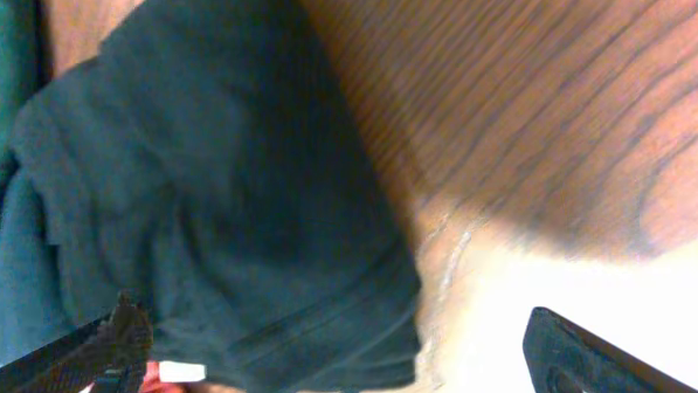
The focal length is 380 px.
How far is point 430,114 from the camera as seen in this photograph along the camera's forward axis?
0.437ft

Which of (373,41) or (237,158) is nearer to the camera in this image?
(237,158)

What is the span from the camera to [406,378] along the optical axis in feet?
0.471

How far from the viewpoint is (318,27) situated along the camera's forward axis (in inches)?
5.72

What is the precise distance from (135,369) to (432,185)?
4.10 inches

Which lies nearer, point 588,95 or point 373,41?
point 588,95

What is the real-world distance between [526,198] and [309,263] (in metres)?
0.073

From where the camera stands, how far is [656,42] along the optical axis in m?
0.106

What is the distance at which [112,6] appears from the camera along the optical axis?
0.190 m

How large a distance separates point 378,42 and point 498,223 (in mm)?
77

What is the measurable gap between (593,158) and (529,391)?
0.082 meters

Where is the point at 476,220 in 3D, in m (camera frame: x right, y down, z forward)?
(0.044, 0.008, 0.132)

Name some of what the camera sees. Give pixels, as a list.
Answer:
- black garment (211,199)

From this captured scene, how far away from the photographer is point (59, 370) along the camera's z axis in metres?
0.064

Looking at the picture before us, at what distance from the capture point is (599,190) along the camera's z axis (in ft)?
0.383

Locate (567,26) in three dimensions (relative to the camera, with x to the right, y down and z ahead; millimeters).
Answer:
(65, -51, 114)

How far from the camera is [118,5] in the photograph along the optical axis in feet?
0.616
